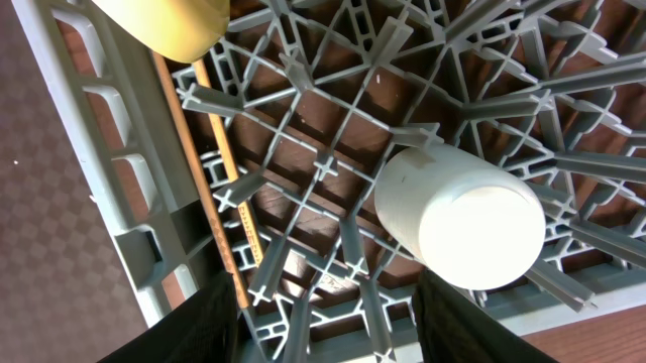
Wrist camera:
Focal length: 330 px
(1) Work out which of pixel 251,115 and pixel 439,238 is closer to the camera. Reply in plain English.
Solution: Pixel 439,238 sits closer.
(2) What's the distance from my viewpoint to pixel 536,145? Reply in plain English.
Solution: I'd say 22.5 centimeters.
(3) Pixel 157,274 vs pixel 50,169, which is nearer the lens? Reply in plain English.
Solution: Going with pixel 157,274.
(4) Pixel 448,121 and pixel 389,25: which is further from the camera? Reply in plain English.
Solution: The more distant is pixel 448,121.
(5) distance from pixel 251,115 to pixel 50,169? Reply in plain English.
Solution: About 17.2 centimeters.
